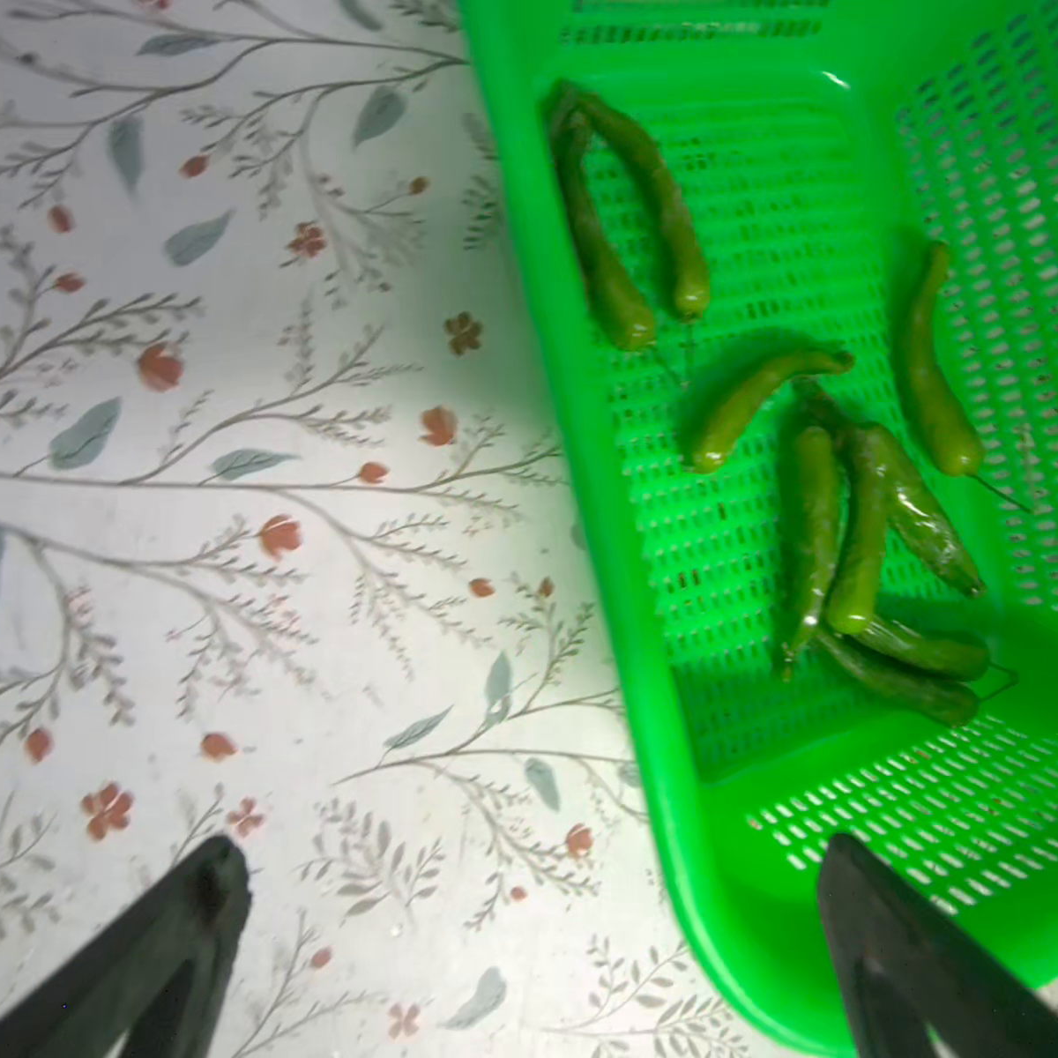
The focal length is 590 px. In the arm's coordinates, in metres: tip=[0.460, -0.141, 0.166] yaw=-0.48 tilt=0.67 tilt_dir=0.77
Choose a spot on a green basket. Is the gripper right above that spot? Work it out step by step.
Green basket: pixel (858, 126)
Where the gripper would land: (437, 724)
Gap right in the image ≈ 0.207 m
Gap up in the image ≈ 0.270 m
Image right, in the arm's axes = (cos(yaw), sin(yaw)) = (cos(-0.48), sin(-0.48)) = (0.887, -0.462)
Image up, in the arm's axes = (-sin(yaw), cos(yaw)) = (0.462, 0.887)
Move = gap right × image right + gap up × image up = 0.207 × (0.887, -0.462) + 0.270 × (0.462, 0.887) = (0.308, 0.144) m
New position = tip + move = (0.460, -0.141) + (0.308, 0.144) = (0.768, 0.003) m
Length of the move = √(0.308² + 0.144²) = 0.340 m
Lined up (within 0.02 m)? 0.340 ≥ 0.02, so no
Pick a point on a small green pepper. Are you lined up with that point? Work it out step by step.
Small green pepper: pixel (811, 361)
Where the gripper would land: (437, 724)
Gap right in the image ≈ 0.163 m
Gap up in the image ≈ 0.144 m
Image right, in the arm's axes = (cos(yaw), sin(yaw)) = (cos(-0.48), sin(-0.48)) = (0.887, -0.462)
Image up, in the arm's axes = (-sin(yaw), cos(yaw)) = (0.462, 0.887)
Move = gap right × image right + gap up × image up = 0.163 × (0.887, -0.462) + 0.144 × (0.462, 0.887) = (0.211, 0.052) m
New position = tip + move = (0.460, -0.141) + (0.211, 0.052) = (0.671, -0.089) m
Length of the move = √(0.211² + 0.052²) = 0.217 m
Lined up (within 0.02 m)? 0.217 ≥ 0.02, so no
